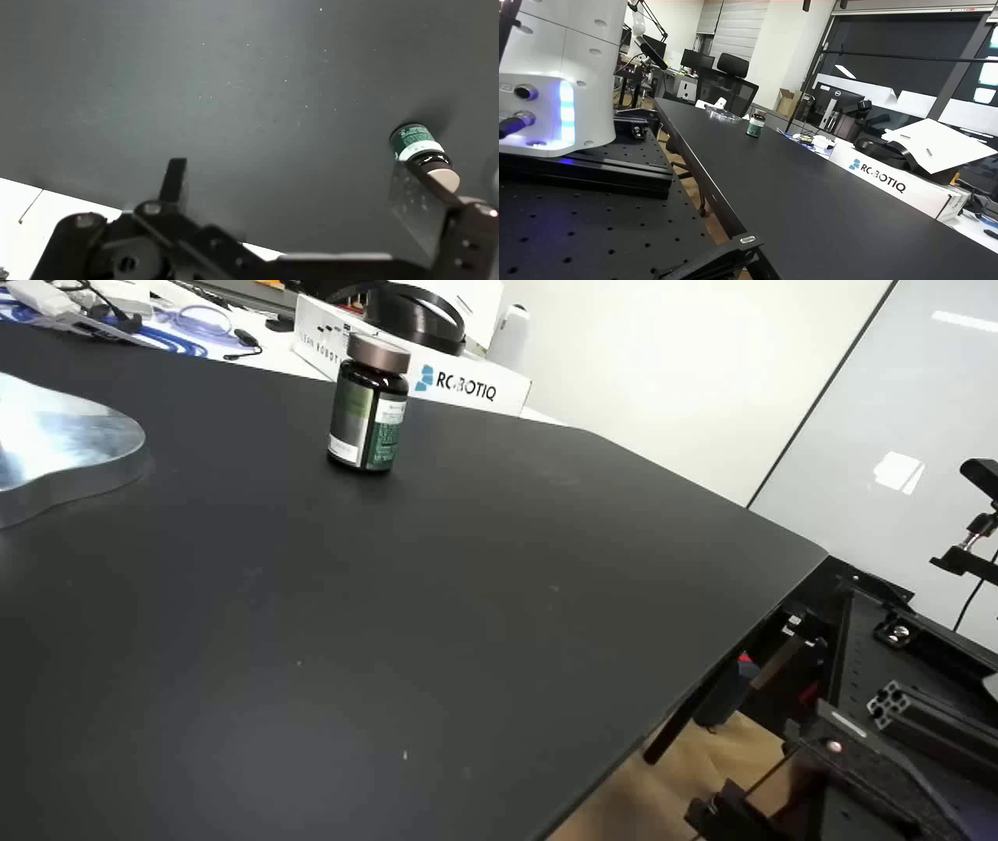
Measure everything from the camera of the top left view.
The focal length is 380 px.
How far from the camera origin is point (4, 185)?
72.5 cm

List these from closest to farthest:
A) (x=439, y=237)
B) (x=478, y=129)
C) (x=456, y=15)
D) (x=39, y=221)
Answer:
(x=439, y=237), (x=456, y=15), (x=478, y=129), (x=39, y=221)

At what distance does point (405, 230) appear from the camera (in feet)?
2.493

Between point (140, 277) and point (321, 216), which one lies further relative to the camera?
point (321, 216)

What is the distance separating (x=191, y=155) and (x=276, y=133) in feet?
0.513

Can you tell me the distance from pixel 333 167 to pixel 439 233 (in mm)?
551

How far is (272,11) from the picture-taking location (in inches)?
20.70

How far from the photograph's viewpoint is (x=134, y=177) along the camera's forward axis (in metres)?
0.705

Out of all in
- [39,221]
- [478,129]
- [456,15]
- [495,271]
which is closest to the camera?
[495,271]

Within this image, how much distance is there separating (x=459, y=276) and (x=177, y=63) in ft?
1.741

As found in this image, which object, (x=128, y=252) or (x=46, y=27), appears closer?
(x=128, y=252)

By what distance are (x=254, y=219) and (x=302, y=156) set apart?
0.583 feet

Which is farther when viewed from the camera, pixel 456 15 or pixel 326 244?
pixel 326 244

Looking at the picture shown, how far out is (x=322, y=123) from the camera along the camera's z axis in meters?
0.627

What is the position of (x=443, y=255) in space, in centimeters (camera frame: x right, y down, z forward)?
(4.6, 2.7, 9.4)

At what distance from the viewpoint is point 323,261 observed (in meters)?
0.099

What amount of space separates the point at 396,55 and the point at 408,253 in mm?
441

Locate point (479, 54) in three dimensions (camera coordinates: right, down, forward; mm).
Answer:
(324, -121, 558)

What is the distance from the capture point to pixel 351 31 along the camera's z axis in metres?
0.541

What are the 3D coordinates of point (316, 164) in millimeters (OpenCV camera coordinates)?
(117, 43, 675)

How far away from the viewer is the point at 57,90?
1.970ft

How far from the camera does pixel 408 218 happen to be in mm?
151

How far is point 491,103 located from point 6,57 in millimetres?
752
